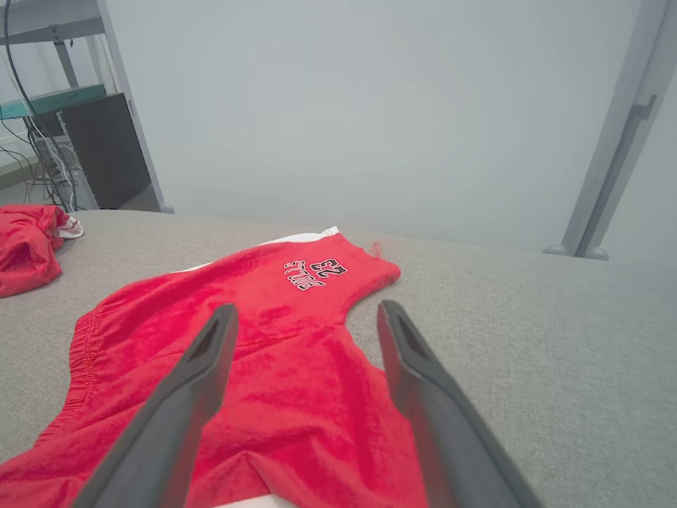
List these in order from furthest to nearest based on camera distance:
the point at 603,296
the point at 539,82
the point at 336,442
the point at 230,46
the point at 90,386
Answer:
the point at 230,46 → the point at 539,82 → the point at 603,296 → the point at 90,386 → the point at 336,442

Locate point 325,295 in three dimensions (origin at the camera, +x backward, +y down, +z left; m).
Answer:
(-0.320, 0.039, 0.013)

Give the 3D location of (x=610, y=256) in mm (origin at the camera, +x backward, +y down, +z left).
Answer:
(-665, 6, -486)

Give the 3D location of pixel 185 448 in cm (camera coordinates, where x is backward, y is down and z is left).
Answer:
(-6.4, 3.9, 3.1)

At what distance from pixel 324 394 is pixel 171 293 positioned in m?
0.169

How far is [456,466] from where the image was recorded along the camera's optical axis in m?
0.060

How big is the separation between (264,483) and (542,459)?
159 mm

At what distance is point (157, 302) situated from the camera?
0.285 meters

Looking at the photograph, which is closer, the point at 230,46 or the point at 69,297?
the point at 69,297

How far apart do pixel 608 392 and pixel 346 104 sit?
59.1cm

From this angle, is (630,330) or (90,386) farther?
(630,330)

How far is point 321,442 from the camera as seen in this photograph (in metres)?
0.194

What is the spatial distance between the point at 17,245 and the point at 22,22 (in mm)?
880

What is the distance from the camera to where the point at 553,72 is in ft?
1.867

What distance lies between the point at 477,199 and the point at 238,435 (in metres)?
0.623

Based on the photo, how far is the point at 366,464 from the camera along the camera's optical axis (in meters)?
0.182

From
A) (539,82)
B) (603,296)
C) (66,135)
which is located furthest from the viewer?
(66,135)

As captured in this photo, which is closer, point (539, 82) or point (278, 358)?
point (278, 358)

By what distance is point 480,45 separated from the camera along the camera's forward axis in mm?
579

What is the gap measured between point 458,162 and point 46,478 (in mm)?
689

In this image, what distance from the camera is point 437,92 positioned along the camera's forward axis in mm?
624

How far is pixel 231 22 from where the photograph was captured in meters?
0.657

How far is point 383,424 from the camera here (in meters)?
0.196
